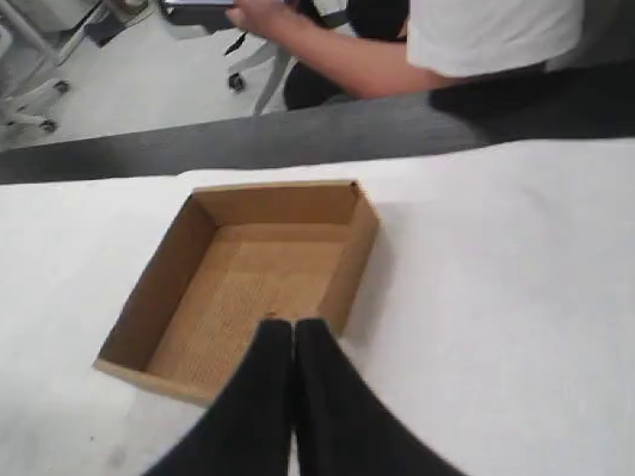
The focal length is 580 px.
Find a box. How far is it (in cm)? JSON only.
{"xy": [247, 254], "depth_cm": 43.6}
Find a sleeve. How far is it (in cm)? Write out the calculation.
Position in the image: (497, 6)
Edges: (411, 8), (583, 8)
Span in pixels = 583 − 411 = 172 px
Real span ≈ 11.4 cm
Depth = focal length × real span ÷ span in pixels = 580 × 11.4 ÷ 172 = 38.4 cm
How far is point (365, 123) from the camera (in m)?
0.469
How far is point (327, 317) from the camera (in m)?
0.335
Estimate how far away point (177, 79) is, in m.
2.497
